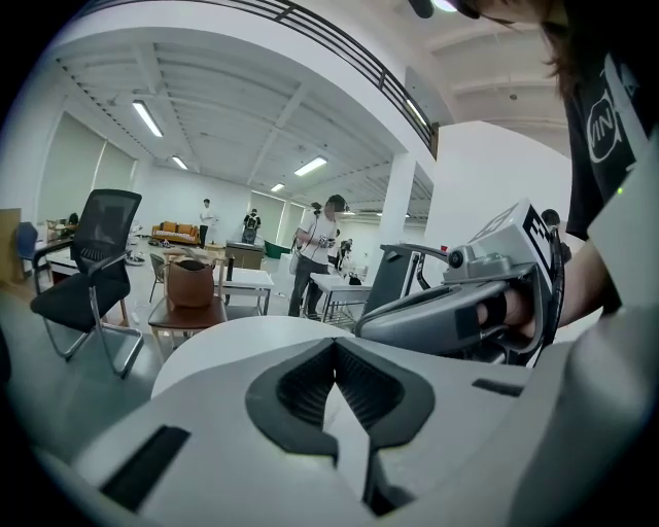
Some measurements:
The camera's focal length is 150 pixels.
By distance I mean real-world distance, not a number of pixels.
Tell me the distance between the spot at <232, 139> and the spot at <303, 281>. roughly 134.6 inches
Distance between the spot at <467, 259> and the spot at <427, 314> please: roughly 3.4 inches
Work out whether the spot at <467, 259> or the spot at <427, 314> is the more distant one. the spot at <467, 259>
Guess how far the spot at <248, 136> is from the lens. roughly 94.5 inches
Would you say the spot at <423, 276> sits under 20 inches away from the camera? no
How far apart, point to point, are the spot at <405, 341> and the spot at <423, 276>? roughly 49.1 inches
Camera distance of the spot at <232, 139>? roughly 98.3 inches
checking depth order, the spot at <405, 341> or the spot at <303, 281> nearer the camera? the spot at <405, 341>
